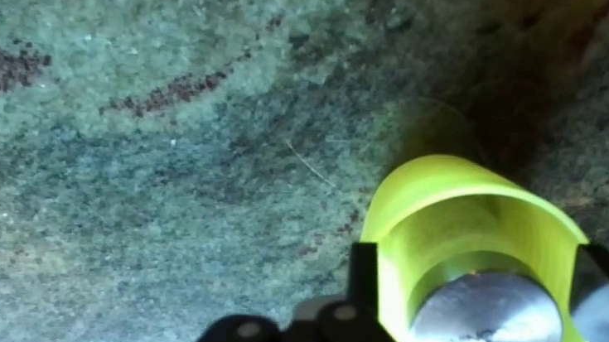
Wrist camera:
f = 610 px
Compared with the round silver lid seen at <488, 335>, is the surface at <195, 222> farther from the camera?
yes
